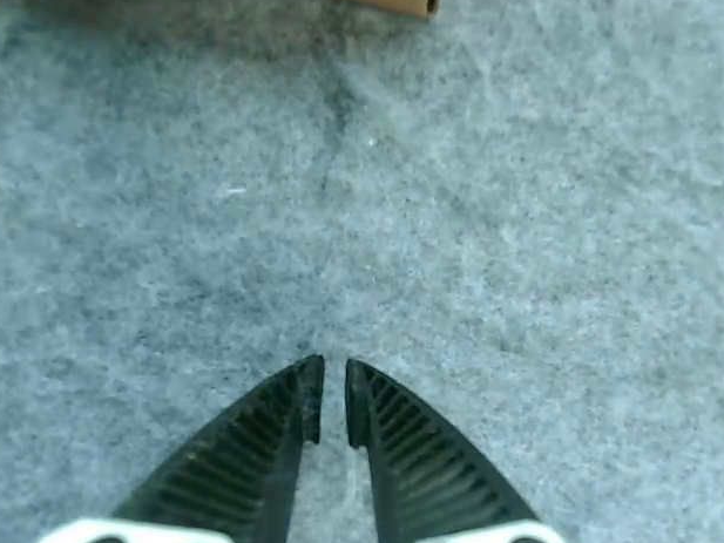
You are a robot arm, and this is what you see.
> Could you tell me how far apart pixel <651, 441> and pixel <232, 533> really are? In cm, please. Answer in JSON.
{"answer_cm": 11.1}
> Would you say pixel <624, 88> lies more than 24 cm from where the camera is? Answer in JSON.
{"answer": false}
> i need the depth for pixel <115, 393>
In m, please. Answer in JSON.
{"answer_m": 0.130}
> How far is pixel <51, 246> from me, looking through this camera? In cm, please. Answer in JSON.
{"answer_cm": 13.4}
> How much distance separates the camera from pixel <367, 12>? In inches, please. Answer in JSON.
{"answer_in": 5.8}
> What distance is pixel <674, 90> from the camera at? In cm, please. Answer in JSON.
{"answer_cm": 14.9}
